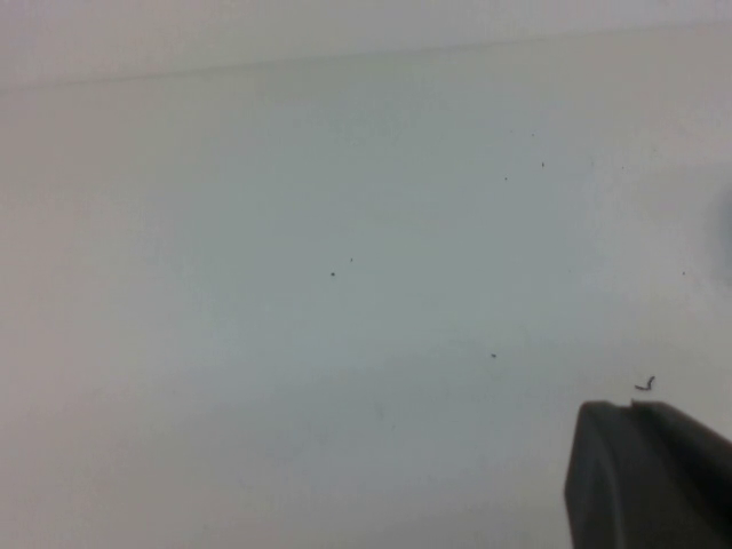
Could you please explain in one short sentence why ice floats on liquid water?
Ice floats because it is less dense than liquid water.
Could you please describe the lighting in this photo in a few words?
Soft and rather dull
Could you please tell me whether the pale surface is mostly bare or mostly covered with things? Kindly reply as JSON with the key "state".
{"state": "mostly bare"}
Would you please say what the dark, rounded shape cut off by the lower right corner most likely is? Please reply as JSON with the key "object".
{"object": "part of the gripper"}
Where along the depth axis is the tiny dark curl seen at (647,386), counting from the camera? Answer in inches. Digits only.
11.8
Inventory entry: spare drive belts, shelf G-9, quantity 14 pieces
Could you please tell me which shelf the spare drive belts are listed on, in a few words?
Shelf G-9
